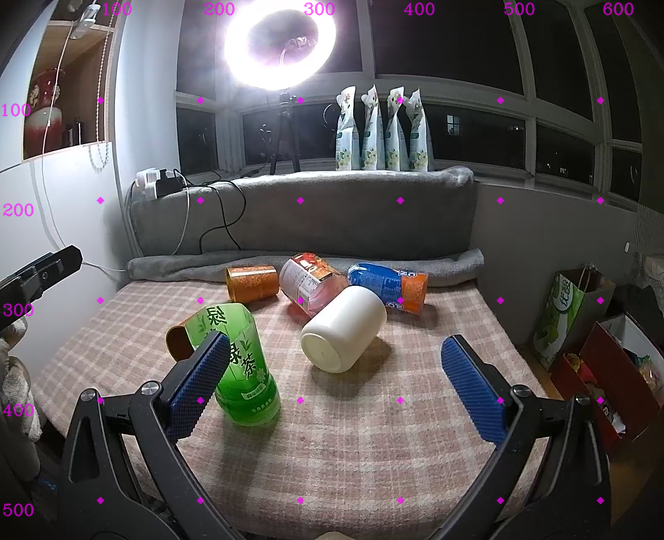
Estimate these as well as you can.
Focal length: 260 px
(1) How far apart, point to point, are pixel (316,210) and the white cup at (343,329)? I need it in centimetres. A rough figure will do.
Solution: 28 cm
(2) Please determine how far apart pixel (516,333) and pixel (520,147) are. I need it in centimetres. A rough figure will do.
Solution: 105 cm
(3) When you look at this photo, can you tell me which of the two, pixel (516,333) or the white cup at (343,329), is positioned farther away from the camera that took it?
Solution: Pixel (516,333)
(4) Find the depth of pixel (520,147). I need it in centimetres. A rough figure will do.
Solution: 100 cm
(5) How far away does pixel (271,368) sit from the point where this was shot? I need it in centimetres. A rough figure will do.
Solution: 29 cm
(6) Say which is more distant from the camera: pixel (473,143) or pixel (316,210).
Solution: Pixel (473,143)
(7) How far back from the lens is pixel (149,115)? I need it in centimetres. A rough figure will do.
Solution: 56 cm
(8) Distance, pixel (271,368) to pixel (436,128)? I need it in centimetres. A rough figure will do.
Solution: 122 cm
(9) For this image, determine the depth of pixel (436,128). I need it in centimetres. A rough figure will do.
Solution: 104 cm
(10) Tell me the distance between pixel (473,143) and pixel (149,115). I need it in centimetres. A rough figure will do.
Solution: 138 cm
